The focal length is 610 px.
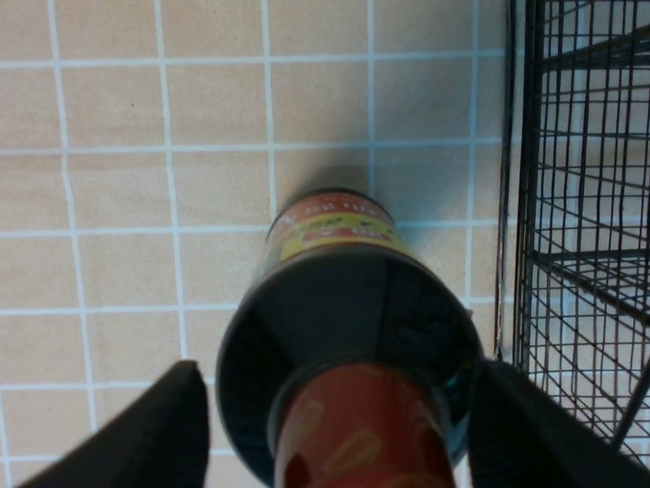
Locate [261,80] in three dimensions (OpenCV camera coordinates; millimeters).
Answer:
(-30, -77, 289)

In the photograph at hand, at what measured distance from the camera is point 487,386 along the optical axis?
105 mm

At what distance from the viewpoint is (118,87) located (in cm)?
29.0

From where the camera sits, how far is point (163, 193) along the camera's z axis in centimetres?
29.8

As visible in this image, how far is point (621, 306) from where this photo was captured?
0.178m

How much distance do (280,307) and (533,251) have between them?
6.78 inches

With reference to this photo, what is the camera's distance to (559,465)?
7.9cm

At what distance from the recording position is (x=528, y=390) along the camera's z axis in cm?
10.0

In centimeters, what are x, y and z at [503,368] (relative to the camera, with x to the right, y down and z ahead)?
(3.2, 2.2, 10.9)

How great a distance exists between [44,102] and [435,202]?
0.192 m

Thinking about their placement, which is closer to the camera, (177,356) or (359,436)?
(359,436)

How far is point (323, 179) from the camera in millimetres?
297

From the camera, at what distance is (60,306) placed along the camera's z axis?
309 millimetres

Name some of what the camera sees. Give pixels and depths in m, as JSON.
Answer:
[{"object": "bottle", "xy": [338, 306], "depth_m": 0.131}]

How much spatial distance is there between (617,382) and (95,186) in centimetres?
27.3

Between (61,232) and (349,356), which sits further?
(61,232)

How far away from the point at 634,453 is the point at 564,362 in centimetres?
6.5

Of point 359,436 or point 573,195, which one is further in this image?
point 573,195
